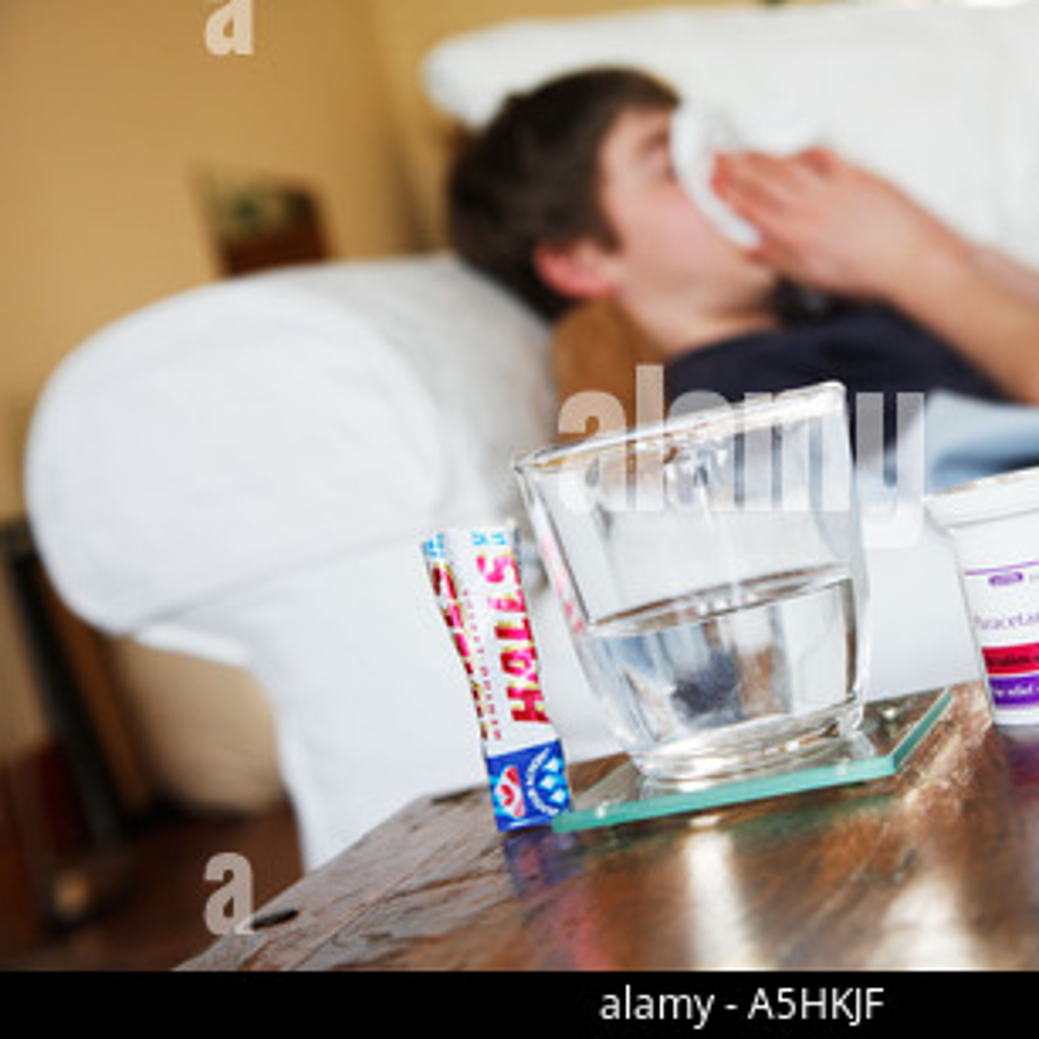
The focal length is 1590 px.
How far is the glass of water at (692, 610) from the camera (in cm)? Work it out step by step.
Opposite edges: (672, 416), (762, 771)
Real span ≈ 11.6 cm
Span in the image = sqrt((762 - 672)^2 + (771 - 416)^2) = 366 px
Distance from the camera = focal length * real span / span in the image = 1590 * 11.6 / 366 = 50.4 cm
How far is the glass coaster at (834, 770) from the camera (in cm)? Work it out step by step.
Opposite edges: (558, 816), (933, 728)
Real span ≈ 12.3 cm
Span in the image = sqrt((933 - 558)^2 + (816 - 728)^2) = 385 px
Distance from the camera = focal length * real span / span in the image = 1590 * 12.3 / 385 = 50.8 cm
